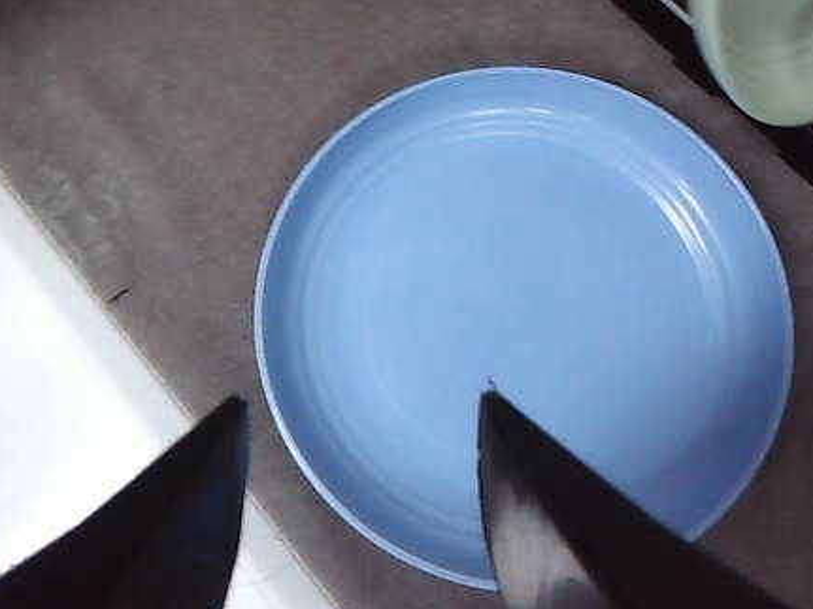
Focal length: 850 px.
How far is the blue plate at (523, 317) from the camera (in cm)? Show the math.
Physical size: about 19.8 cm
Opposite edges: (263, 384), (777, 254)
Size in the image = sqrt((777 - 263)^2 + (384 - 254)^2) = 530 px
Distance from the camera = focal length * physical size / size in the image = 850 * 19.8 / 530 = 31.8 cm
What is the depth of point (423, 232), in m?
0.351
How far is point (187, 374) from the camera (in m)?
0.345
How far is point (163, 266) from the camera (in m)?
0.357
